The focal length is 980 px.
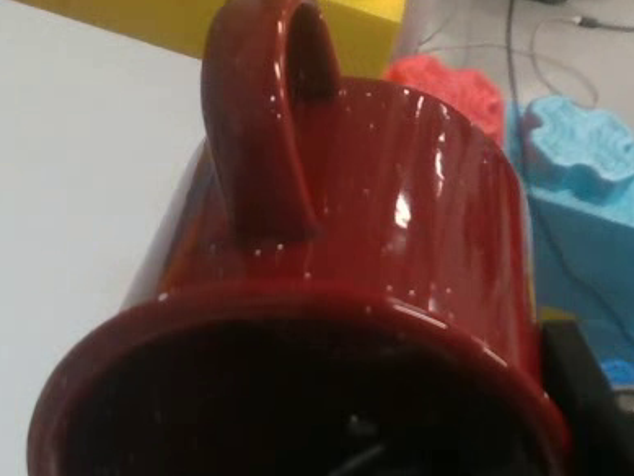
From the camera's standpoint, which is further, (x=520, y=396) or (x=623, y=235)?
(x=623, y=235)

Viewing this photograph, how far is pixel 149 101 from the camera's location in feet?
1.925

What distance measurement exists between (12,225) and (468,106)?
62.8cm

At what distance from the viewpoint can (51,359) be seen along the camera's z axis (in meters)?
0.451

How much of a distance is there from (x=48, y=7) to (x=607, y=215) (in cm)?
59.3

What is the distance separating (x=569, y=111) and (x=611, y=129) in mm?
50

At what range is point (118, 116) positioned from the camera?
57.1 centimetres

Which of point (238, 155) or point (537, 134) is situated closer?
point (238, 155)

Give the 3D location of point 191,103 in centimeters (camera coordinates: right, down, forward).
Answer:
(-7.6, -8.1, 59.6)

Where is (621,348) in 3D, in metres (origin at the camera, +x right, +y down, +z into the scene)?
(0.355, 0.128, 1.143)

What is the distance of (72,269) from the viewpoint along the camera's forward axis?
1.602ft

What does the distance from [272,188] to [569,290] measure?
0.998 meters

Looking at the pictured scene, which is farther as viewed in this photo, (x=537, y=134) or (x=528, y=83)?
(x=528, y=83)

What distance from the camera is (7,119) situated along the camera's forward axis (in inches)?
21.52

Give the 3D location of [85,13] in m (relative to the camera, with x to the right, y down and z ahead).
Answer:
(-0.216, -0.210, 0.930)

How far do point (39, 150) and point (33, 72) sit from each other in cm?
6.6

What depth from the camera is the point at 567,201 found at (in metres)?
1.018

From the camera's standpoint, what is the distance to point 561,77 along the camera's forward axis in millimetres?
1824

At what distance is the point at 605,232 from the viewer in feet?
3.373

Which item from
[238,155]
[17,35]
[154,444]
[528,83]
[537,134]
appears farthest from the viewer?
[528,83]

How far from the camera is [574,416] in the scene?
0.146 metres

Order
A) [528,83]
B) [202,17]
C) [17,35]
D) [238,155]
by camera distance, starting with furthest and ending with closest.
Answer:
[528,83], [202,17], [17,35], [238,155]

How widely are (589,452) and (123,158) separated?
1.443ft
